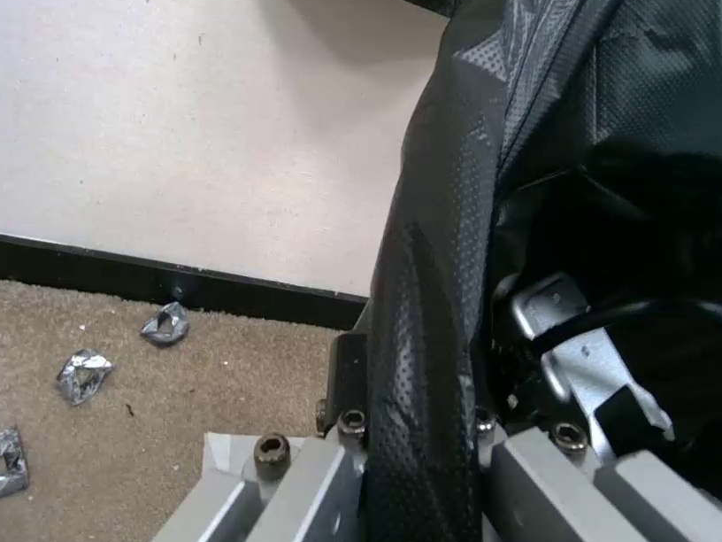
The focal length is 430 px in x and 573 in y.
Q1. How far is the surface at (182, 114) located from the surface at (108, 271), in centimetres? Round it. Write numbers in words.
A1. Twenty centimetres

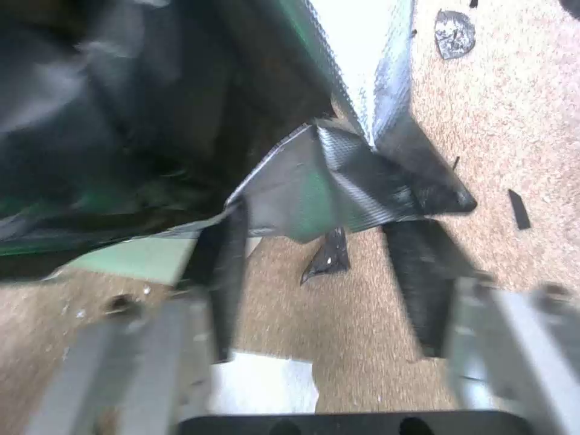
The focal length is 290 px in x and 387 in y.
Q2. How far is the surface at (451, 155) located from the surface at (474, 186), in centimetres? Round it. Write numbers in words.
A2. Four centimetres

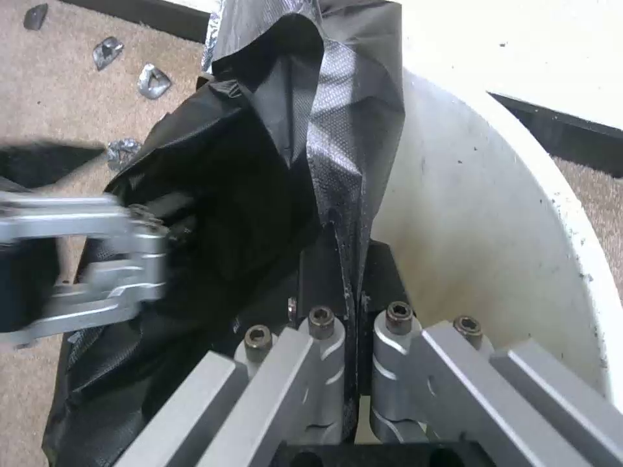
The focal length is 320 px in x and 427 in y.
Q3. How far is the surface at (133, 120) located from the surface at (94, 22), in centimetres? Round it. Write numbers in words.
A3. Twenty-four centimetres

